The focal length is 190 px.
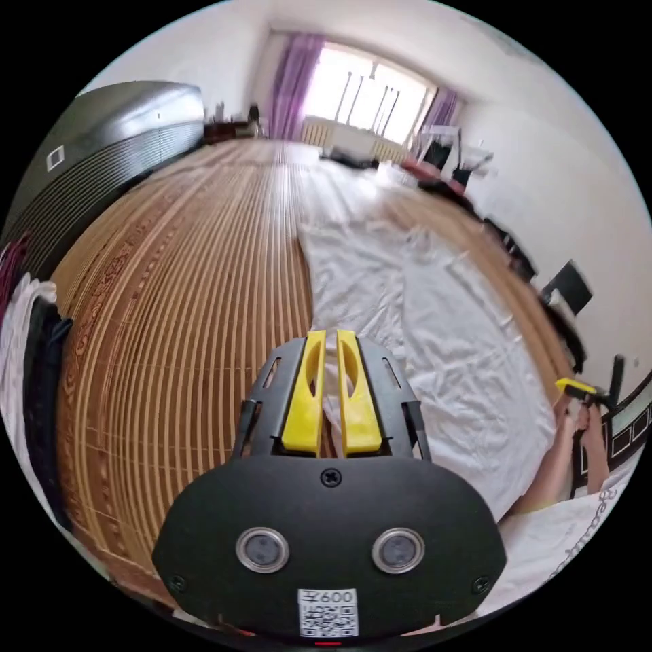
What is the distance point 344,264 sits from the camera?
39.4 cm

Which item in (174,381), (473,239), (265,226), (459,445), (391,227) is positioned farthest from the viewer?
(473,239)

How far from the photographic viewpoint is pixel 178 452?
0.152m

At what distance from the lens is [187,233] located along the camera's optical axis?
1.085 feet

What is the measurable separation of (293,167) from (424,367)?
1.001 meters

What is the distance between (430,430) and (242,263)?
0.434 m

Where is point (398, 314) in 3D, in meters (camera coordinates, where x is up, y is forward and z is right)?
(0.036, 0.358, 0.133)

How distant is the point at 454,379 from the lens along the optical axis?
1.030 ft

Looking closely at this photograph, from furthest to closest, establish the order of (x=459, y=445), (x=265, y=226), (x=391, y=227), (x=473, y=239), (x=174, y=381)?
(x=473, y=239)
(x=391, y=227)
(x=265, y=226)
(x=459, y=445)
(x=174, y=381)

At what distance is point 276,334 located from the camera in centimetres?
27.4

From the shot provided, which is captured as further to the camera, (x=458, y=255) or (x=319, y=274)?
(x=458, y=255)

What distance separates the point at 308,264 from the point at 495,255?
3.596ft

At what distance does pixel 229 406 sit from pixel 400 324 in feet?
1.010

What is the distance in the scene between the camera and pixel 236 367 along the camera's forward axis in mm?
231

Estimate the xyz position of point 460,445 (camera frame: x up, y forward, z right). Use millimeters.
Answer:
(-193, 250, 226)

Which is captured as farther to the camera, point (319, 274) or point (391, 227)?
point (391, 227)

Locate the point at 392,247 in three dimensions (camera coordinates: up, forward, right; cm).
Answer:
(23.6, 48.7, 17.5)

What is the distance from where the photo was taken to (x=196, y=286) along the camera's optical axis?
0.900 feet

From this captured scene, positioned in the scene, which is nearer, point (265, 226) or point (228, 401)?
point (228, 401)

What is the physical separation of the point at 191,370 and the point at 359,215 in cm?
61.2

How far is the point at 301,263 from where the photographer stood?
36.8 cm

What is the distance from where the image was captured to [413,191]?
98.1 centimetres

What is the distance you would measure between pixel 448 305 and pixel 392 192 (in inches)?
30.35
